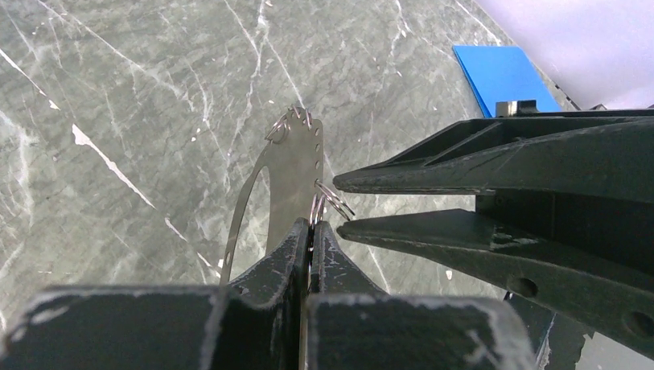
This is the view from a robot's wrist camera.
What is the depth value of the spot at (232, 274) in inches?
Answer:
12.1
Please tell me the depth of the spot at (359, 178) as seen from the camera. [inches]
Answer:
6.0
What is the direct line distance between the spot at (609, 312) and the spot at (154, 167) in inches?
Answer:
12.8
Assess if the spot at (153, 15) is at a larger distance from the camera than the spot at (154, 167).
Answer:
yes
What's the distance to the spot at (517, 261) from the camera position in inches?
Answer:
4.9
please estimate depth for the spot at (609, 312)
[inches]
Answer:
4.2
what is distance between the spot at (153, 15) and the spot at (589, 289)
[inches]
Answer:
16.8
